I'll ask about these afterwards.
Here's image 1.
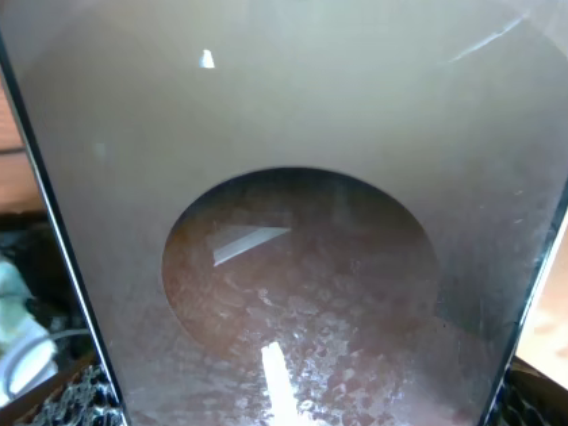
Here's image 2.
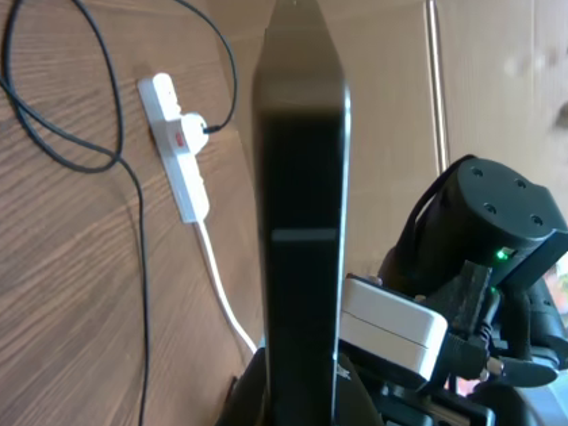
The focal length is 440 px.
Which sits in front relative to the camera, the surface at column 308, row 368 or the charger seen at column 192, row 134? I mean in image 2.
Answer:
The surface at column 308, row 368
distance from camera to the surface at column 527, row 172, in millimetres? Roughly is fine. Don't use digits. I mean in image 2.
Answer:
Nine hundred forty-nine millimetres
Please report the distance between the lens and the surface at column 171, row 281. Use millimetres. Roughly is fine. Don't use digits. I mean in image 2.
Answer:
Five hundred eighty-two millimetres
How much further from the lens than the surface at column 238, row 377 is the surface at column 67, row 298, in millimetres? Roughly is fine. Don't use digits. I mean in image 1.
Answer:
Four hundred twenty-one millimetres
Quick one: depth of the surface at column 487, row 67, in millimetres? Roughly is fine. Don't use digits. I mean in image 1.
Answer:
Fifty-three millimetres
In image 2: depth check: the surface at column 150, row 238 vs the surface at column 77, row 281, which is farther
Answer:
The surface at column 150, row 238
